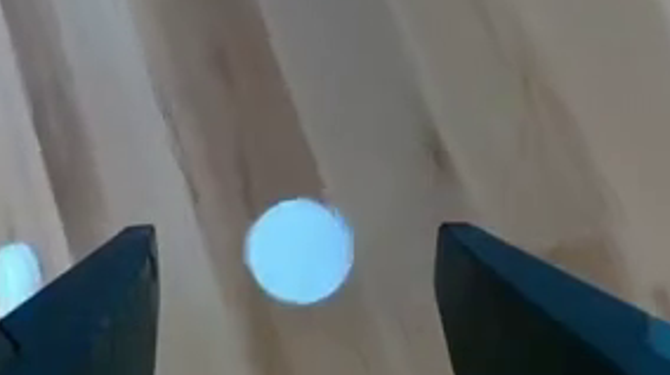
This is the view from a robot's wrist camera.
**Estimate, in the real 3D scene, the distance from the point at (444, 215) to the point at (605, 362).**
19.1 cm

**Tell me the depth offset from the point at (605, 362) to the point at (1, 5).**
18.8 cm

**What distance is the point at (215, 312) from the camera at?**
25.1 cm

**Camera distance of the point at (201, 258)?**
25.4 cm

